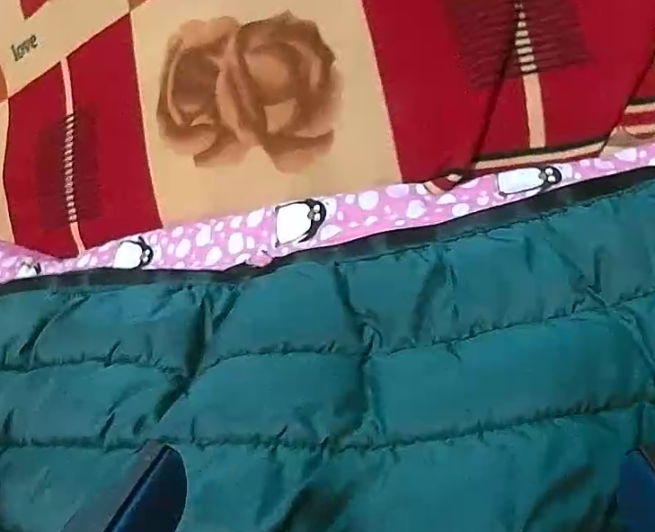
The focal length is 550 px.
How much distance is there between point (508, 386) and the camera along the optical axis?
0.543ft

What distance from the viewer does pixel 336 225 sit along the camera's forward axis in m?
0.450

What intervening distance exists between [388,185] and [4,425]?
1.150ft

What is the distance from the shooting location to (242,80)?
0.509 meters

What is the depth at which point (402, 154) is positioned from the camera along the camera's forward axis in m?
0.462

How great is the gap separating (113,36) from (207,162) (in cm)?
21.4

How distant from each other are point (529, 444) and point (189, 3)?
534mm

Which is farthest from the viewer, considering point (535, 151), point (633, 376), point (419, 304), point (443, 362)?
point (535, 151)

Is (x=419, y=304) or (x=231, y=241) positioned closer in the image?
(x=419, y=304)

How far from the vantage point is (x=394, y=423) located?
0.559 ft

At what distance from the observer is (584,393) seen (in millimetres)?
155

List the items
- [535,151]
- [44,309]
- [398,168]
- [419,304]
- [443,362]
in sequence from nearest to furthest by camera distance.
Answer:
1. [443,362]
2. [419,304]
3. [44,309]
4. [535,151]
5. [398,168]

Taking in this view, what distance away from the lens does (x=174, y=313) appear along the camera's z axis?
9.32 inches

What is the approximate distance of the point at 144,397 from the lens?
20.0cm

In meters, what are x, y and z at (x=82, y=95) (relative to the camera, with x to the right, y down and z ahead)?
(-0.304, -0.209, 0.612)

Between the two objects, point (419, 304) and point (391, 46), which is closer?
point (419, 304)

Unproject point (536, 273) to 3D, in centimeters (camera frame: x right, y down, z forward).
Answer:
(7.7, 0.2, 19.6)

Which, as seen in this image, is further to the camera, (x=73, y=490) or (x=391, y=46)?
(x=391, y=46)

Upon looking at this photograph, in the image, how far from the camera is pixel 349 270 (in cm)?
22.6

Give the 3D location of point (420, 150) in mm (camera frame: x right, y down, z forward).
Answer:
(76, -97, 455)

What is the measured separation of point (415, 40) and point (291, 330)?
329 millimetres

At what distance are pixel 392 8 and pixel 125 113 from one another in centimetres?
31.5

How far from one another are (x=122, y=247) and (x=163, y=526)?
497 millimetres
